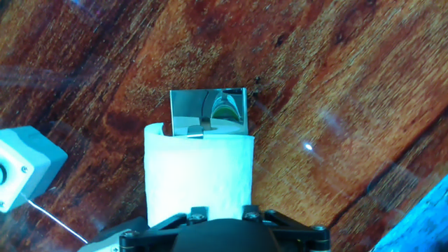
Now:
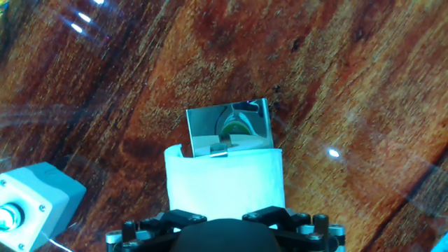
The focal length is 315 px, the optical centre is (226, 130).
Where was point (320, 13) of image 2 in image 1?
[305, 13]
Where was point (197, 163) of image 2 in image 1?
[175, 142]
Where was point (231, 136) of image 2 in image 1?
[211, 119]
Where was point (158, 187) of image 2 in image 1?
[137, 161]
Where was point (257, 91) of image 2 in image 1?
[239, 80]
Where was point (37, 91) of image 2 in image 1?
[27, 56]
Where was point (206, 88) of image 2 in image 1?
[192, 72]
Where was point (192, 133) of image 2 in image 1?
[173, 113]
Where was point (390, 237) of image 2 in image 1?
[345, 226]
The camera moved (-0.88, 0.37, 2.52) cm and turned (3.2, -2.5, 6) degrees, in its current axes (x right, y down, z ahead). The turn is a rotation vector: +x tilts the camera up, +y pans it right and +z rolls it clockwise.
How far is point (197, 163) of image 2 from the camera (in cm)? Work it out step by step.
In image 1: (175, 142)
Lens distortion: small
Corrected for the turn = (175, 142) rotated by (-3.2, 2.5, -6) degrees = (191, 164)
Disparity in x = 191 - 197 = -6 px, too small to triangulate
Estimated depth ≈ 27.8 cm
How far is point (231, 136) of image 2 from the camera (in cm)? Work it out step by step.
In image 1: (211, 119)
Lens distortion: small
Corrected for the turn = (211, 119) rotated by (-3.2, 2.5, -6) degrees = (225, 137)
Disparity in x = 225 - 231 = -6 px, too small to triangulate
Estimated depth ≈ 38.5 cm
